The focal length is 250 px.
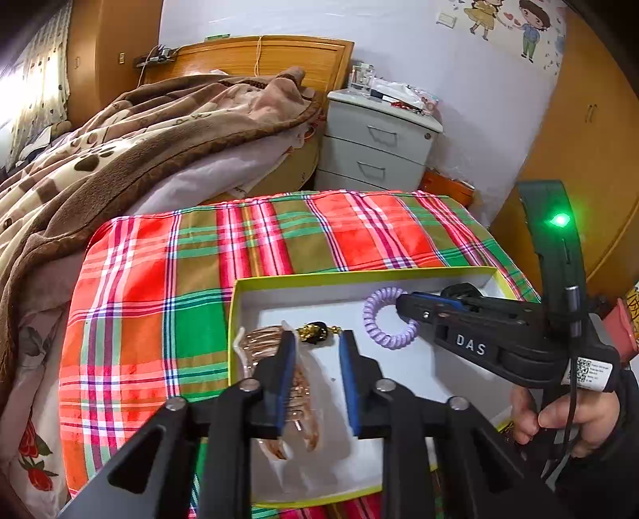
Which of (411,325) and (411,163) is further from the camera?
(411,163)

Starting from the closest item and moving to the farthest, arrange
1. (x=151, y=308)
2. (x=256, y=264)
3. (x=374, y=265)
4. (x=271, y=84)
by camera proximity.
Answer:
1. (x=151, y=308)
2. (x=256, y=264)
3. (x=374, y=265)
4. (x=271, y=84)

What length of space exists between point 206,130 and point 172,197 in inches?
7.54

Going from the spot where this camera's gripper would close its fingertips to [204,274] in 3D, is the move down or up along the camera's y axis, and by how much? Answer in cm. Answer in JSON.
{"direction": "up", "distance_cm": 3.5}

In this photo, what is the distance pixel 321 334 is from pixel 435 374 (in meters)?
0.101

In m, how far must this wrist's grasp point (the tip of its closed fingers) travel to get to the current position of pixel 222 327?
0.085

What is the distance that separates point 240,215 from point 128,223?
13.7 cm

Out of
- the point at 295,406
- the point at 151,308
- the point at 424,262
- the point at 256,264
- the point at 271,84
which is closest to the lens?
the point at 295,406

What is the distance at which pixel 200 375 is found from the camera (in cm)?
14.8

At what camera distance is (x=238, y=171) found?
46.3 centimetres

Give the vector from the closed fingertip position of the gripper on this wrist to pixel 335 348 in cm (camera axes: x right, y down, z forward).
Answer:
(1.5, 2.0, 4.8)

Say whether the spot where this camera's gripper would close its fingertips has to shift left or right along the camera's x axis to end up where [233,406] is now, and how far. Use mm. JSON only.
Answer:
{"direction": "left", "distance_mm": 26}

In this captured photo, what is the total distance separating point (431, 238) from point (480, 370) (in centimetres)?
17.7

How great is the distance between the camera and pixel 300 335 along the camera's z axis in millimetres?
168

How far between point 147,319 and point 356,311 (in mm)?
175

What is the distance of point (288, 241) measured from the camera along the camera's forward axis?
9.41 inches

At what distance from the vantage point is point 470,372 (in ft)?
0.575

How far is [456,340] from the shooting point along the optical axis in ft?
0.390

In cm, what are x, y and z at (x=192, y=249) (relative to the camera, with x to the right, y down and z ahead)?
(-12.0, -2.5, 21.7)

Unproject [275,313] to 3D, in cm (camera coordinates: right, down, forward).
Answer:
(-3.2, 3.0, 19.0)

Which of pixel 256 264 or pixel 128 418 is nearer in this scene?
pixel 128 418

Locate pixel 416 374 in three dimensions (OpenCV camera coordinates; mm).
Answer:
(79, 78, 170)

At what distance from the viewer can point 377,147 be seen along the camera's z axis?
753mm

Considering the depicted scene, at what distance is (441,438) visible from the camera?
61 mm

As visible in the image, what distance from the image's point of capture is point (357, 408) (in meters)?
0.072

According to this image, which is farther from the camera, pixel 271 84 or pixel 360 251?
pixel 271 84

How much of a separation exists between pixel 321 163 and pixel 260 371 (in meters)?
0.892
